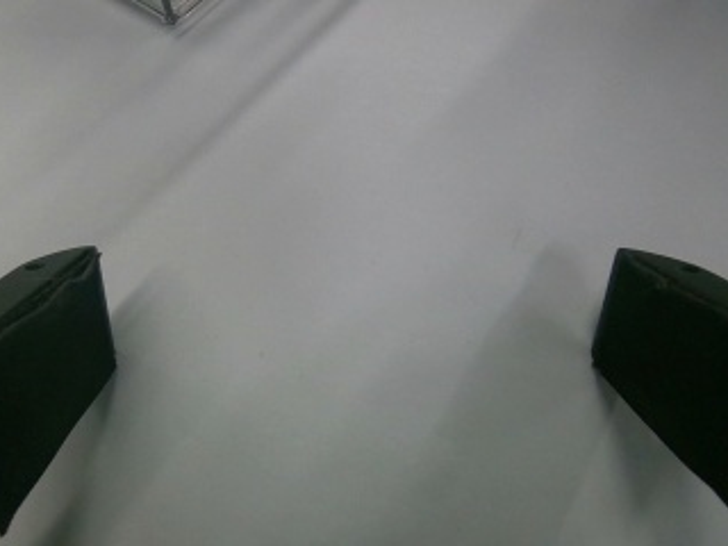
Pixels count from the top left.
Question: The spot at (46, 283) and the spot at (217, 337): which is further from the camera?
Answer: the spot at (217, 337)

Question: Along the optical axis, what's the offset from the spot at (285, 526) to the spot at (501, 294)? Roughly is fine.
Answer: approx. 0.02 metres

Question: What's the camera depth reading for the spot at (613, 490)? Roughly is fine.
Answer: approx. 0.09 metres

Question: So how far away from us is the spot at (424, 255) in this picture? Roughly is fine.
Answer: approx. 0.11 metres

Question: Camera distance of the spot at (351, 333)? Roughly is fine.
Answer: approx. 0.10 metres

